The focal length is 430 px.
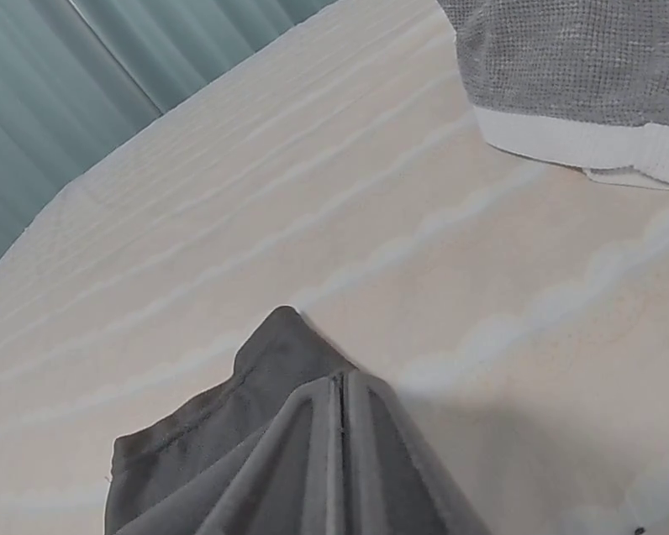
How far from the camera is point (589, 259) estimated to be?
0.16m

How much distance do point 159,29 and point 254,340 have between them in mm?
1448

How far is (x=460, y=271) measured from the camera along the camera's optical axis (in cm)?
20.0

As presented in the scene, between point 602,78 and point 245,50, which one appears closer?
point 602,78

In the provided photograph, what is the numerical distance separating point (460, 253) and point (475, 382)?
0.219ft

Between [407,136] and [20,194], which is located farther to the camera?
[20,194]

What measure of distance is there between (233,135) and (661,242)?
20.41 inches

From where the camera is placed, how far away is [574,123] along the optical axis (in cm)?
18.7

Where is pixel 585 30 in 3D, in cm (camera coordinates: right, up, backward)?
(12.2, 10.6, -16.8)

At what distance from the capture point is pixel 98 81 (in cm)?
140.5

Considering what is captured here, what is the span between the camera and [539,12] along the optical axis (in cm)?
18.5

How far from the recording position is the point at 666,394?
0.12 metres

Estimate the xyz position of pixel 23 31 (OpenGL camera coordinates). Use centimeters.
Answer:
(-119.4, 82.1, -125.5)

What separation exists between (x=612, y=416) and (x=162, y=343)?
0.27m

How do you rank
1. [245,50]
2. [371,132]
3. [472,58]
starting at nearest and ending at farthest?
1. [472,58]
2. [371,132]
3. [245,50]

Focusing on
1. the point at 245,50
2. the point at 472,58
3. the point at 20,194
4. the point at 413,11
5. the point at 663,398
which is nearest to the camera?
the point at 663,398

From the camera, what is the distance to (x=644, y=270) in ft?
0.48

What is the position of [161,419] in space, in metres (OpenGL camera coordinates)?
(-0.093, -0.086, -0.232)

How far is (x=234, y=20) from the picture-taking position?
4.182 ft

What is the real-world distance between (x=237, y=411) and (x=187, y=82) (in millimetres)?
1482

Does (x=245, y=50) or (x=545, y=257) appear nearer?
(x=545, y=257)

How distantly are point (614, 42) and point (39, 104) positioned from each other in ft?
6.30

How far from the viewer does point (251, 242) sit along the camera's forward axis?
328 mm
